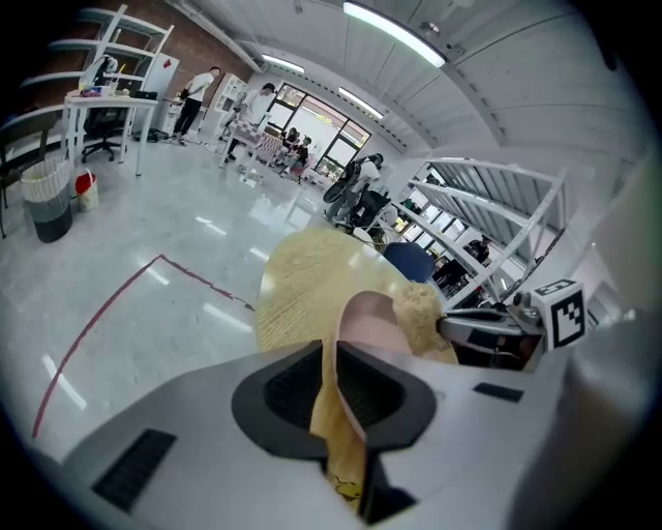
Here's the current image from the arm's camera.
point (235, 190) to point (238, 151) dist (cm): 232
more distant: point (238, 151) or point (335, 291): point (238, 151)
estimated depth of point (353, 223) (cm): 287
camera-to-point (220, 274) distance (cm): 101
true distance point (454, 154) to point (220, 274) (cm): 439
